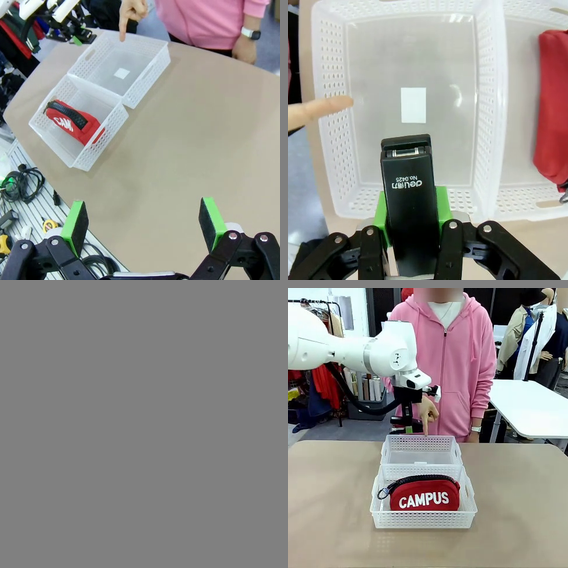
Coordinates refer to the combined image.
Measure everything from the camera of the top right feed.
Measured along its longest side, the white sticker at <413, 106> is about 5.0 cm.
For the white sticker at <413, 106>, the width is 3.5 cm.
The white sticker at <413, 106> lies at roughly 29.7 cm from the camera.
